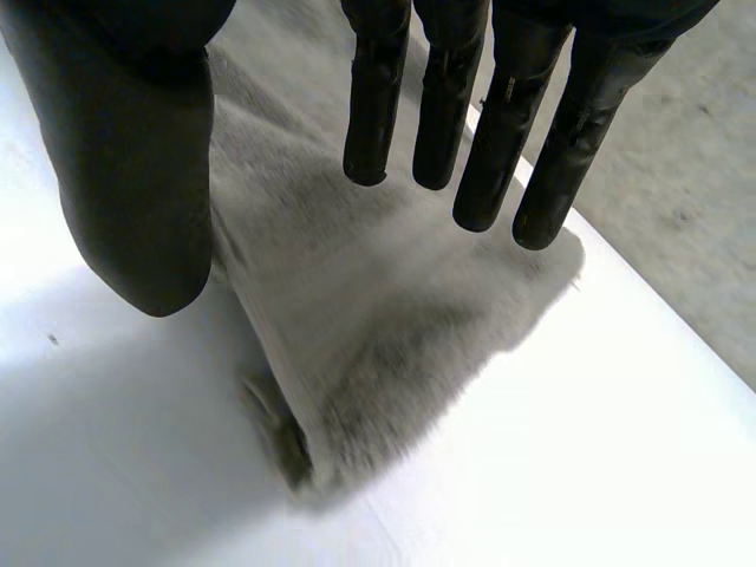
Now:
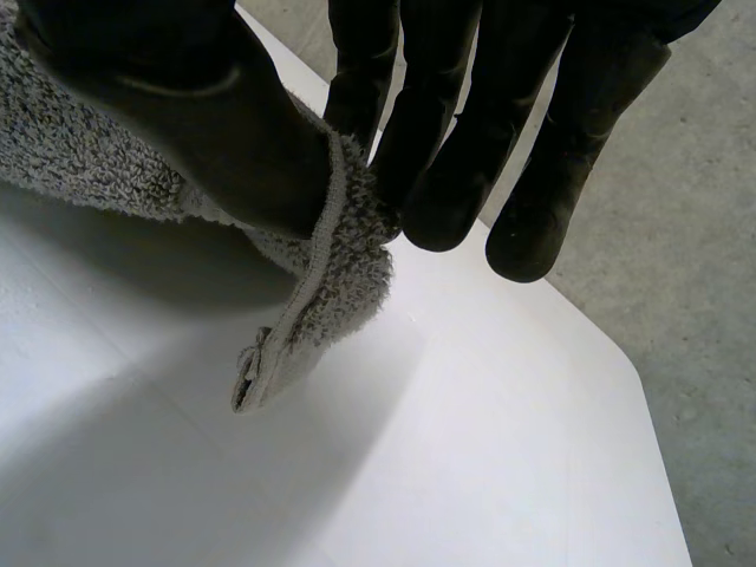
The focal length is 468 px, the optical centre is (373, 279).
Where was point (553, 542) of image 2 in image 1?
out of view
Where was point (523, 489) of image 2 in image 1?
out of view
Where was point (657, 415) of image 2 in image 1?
out of view
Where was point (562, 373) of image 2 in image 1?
out of view
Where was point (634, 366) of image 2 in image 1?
out of view
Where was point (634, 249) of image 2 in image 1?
out of view
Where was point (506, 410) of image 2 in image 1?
out of view
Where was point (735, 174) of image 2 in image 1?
out of view
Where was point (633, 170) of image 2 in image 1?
out of view
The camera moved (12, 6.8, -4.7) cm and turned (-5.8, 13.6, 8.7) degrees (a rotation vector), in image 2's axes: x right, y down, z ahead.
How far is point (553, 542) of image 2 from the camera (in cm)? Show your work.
Same point in image 1: out of view, so can't triangulate
Depth by eye ≈ 25.2 cm
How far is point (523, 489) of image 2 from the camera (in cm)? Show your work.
Same point in image 1: out of view, so can't triangulate
Depth by eye ≈ 26.7 cm
